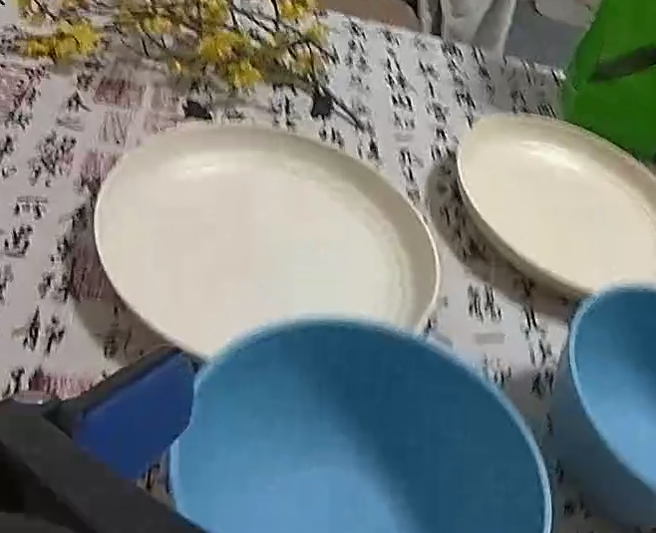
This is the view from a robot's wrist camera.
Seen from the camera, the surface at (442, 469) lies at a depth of 0.336 metres.
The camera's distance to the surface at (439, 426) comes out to 0.336 metres.
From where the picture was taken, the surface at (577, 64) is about 0.672 metres away.
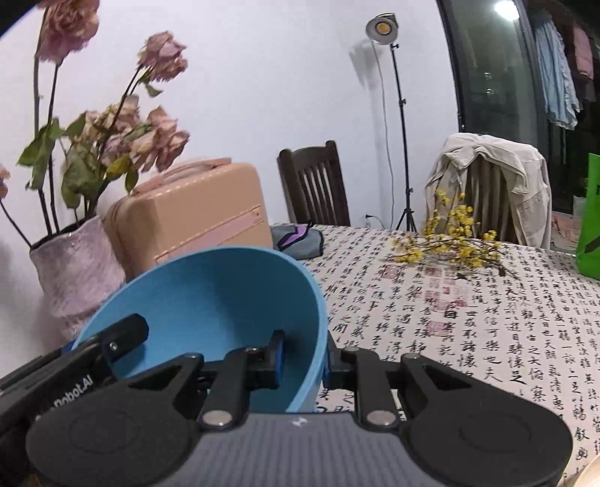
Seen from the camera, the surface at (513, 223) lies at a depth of 0.990 metres.
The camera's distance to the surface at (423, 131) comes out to 1.501 metres.
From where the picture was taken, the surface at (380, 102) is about 1.561 metres away.
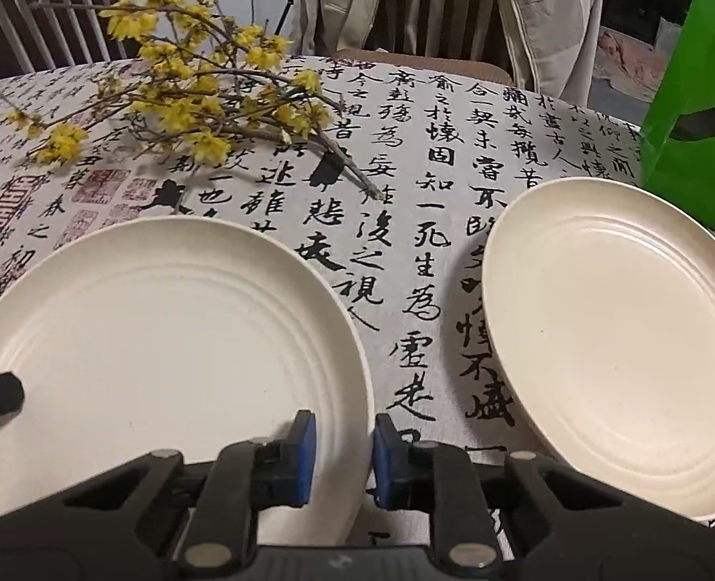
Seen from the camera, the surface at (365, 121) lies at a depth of 0.313 metres.
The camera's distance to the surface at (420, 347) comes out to 0.204 metres.
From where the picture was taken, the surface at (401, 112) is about 0.324 metres away.
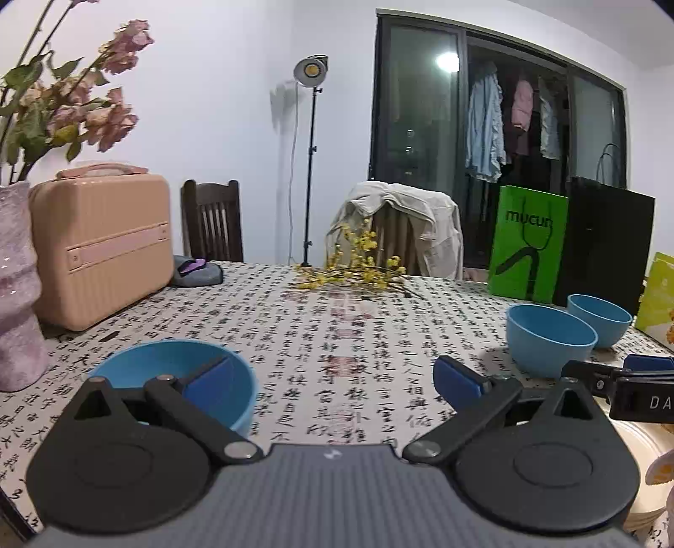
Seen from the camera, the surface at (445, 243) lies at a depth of 1.371 metres.
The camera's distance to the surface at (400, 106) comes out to 1.994 metres.
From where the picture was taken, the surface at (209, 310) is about 0.530 metres away.
